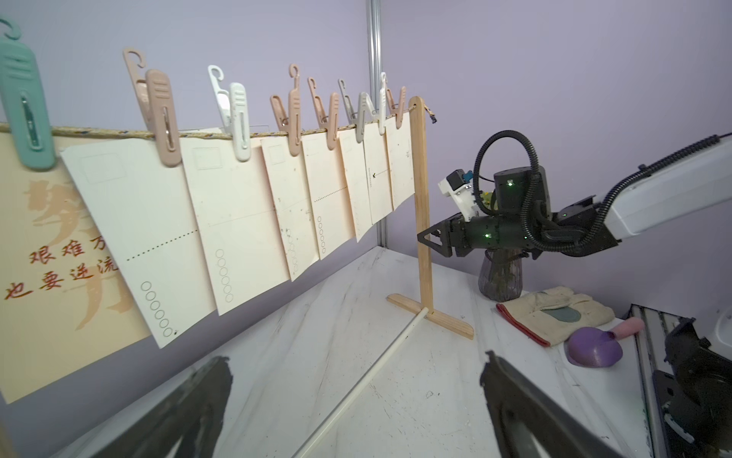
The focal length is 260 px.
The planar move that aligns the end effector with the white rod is 23 mm to the left and 373 mm down.
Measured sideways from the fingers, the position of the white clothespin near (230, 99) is 99 mm to the left.
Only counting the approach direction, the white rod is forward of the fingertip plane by 209 mm.
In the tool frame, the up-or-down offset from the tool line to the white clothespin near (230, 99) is 80 mm up.
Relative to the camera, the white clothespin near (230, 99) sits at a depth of 195 mm.
